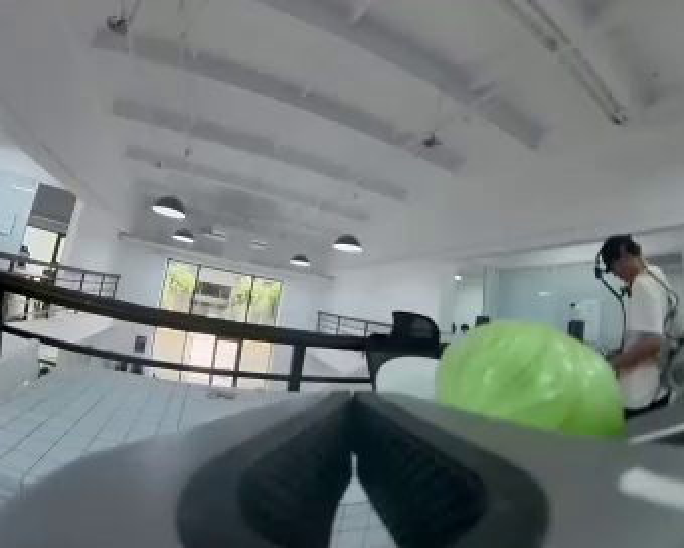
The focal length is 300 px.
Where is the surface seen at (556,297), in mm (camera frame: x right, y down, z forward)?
(3803, 482, 4770)

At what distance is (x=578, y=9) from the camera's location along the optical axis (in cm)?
144.8

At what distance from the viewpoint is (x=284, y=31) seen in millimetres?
2451

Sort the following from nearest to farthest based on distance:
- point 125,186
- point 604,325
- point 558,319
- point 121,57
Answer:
point 121,57 → point 604,325 → point 558,319 → point 125,186

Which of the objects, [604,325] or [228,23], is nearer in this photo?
[228,23]

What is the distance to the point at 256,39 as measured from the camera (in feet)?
8.462

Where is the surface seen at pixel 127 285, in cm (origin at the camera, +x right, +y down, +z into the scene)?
(-484.5, 34.0, 606.7)

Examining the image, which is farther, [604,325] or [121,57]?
[604,325]

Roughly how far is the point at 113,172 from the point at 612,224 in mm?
7955

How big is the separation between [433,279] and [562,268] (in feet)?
7.790

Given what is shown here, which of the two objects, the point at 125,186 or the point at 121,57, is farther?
the point at 125,186

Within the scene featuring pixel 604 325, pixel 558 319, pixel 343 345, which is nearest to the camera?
pixel 343 345

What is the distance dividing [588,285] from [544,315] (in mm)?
947

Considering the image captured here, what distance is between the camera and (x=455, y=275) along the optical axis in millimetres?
5246

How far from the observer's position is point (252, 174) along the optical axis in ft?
17.657

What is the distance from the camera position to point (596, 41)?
162.2 cm

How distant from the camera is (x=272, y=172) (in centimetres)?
523.7

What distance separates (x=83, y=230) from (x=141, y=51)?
3.622m

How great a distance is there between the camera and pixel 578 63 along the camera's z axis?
1862mm

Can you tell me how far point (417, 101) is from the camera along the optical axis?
10.646 ft

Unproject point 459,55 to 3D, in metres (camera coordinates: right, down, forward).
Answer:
(1.166, -2.116, 2.409)

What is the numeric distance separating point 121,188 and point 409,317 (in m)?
6.534

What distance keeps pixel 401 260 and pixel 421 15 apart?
4.168 meters
